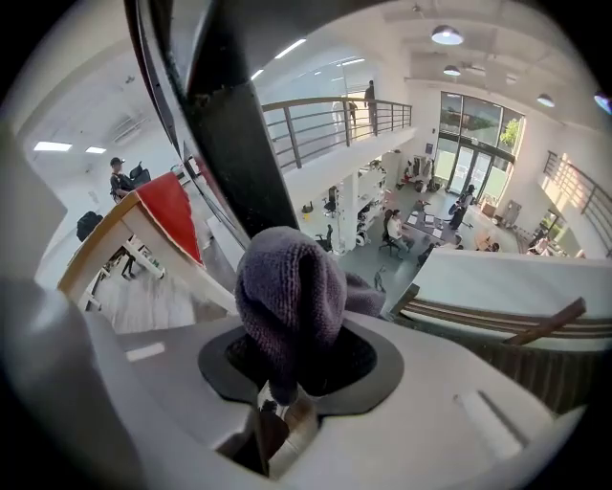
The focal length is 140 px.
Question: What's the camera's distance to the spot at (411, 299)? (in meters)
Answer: 1.803 m

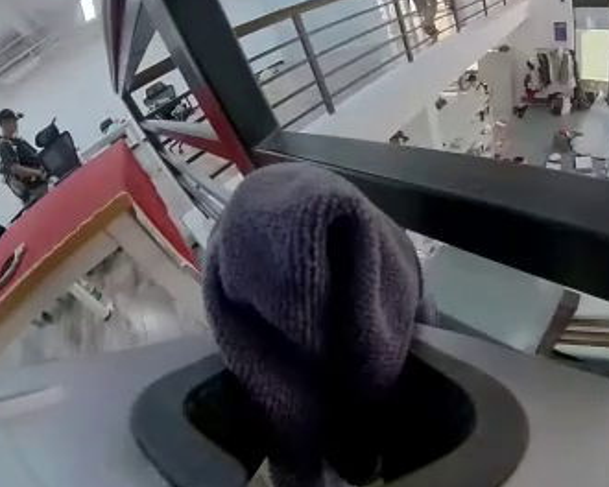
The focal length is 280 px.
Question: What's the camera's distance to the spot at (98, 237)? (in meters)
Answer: 0.421 m

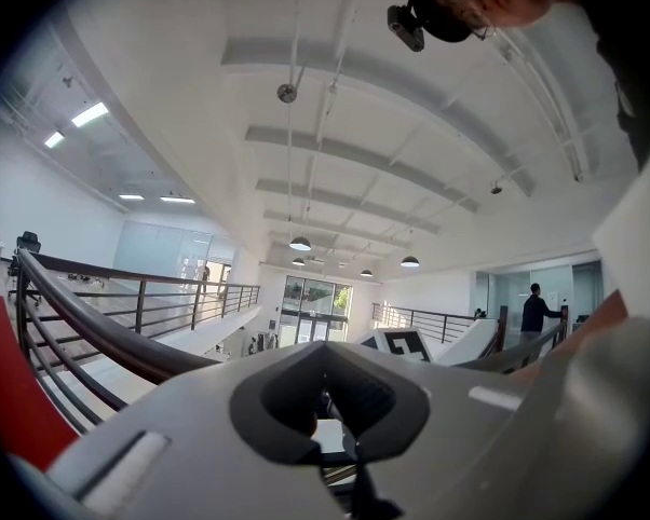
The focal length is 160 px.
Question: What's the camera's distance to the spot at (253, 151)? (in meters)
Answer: 2.724 m

